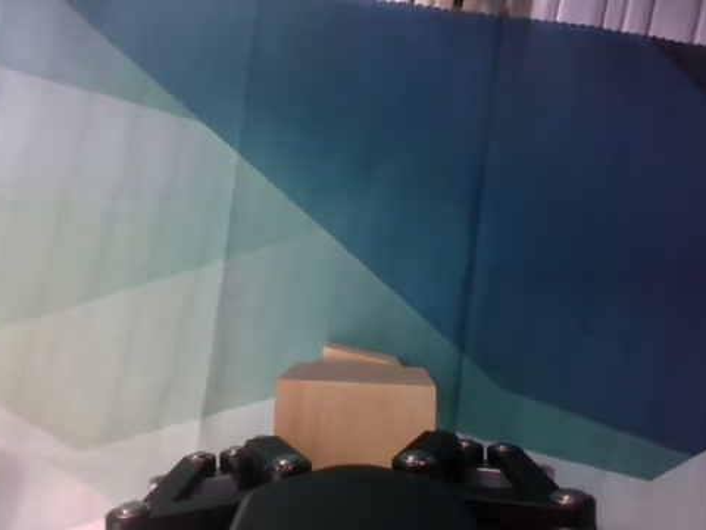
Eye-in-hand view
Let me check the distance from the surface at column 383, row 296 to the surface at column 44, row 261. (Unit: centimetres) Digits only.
28.2
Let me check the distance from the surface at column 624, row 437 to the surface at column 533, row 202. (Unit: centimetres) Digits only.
20.7
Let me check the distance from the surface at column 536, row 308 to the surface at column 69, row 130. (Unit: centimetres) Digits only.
41.8
